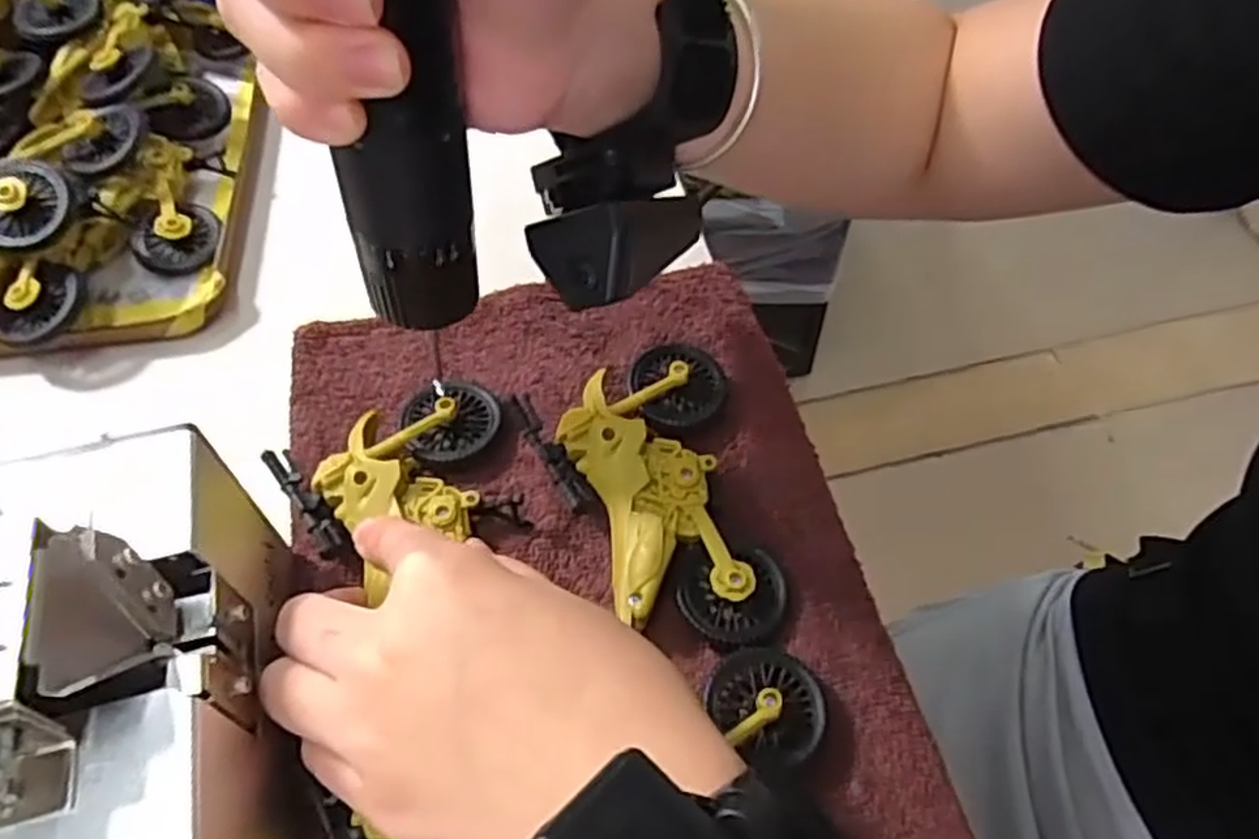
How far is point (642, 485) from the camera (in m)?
0.273
